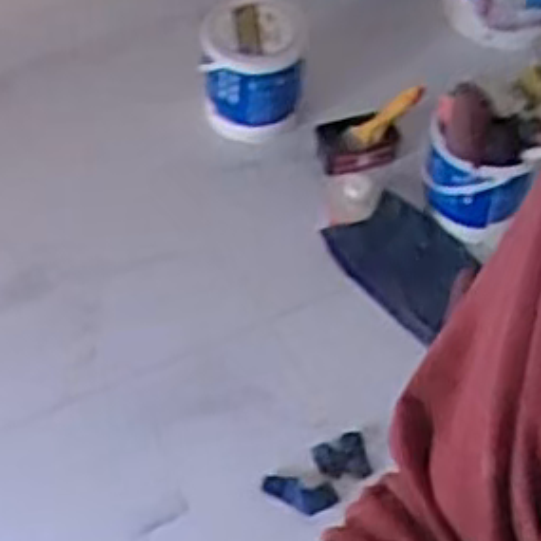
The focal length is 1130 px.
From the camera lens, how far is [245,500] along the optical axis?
157.4 centimetres

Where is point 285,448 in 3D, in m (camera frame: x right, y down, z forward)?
(0.021, 0.253, 1.623)

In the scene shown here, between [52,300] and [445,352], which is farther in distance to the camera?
[52,300]

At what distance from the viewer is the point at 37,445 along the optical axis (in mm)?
1613

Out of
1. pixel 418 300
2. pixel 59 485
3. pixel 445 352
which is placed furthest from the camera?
pixel 418 300

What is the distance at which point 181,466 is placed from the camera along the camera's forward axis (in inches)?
62.57

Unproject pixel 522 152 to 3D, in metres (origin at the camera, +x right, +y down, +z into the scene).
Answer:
(0.373, -0.175, 1.688)

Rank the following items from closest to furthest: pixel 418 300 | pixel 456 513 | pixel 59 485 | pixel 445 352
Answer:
1. pixel 456 513
2. pixel 445 352
3. pixel 59 485
4. pixel 418 300

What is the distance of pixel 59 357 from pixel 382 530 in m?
1.334

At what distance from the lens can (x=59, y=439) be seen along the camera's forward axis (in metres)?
1.613

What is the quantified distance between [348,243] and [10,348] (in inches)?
20.95

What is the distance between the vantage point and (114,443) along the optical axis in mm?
1615

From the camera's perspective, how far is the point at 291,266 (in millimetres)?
1795

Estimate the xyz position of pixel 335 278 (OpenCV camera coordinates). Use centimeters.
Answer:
(10.0, 1.2, 176.2)

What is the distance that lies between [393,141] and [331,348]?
1.201 feet

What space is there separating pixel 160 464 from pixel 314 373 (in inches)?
10.64

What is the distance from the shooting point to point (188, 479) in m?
1.583

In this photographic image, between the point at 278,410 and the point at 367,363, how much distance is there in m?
0.155

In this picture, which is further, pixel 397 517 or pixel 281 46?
pixel 281 46

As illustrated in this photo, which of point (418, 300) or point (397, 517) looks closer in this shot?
point (397, 517)

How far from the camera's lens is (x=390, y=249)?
175.9 cm

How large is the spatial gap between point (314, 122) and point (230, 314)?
1.311ft

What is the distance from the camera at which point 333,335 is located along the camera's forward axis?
1730 mm
